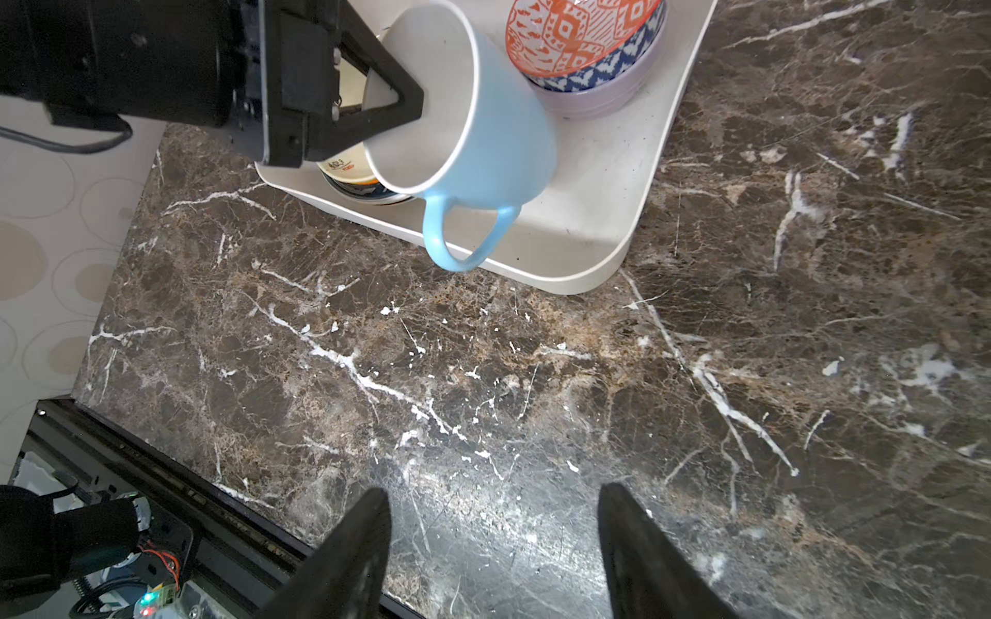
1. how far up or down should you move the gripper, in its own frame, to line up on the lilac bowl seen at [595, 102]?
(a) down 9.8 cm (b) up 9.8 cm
b
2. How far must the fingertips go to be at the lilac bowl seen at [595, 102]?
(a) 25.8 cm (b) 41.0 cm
a
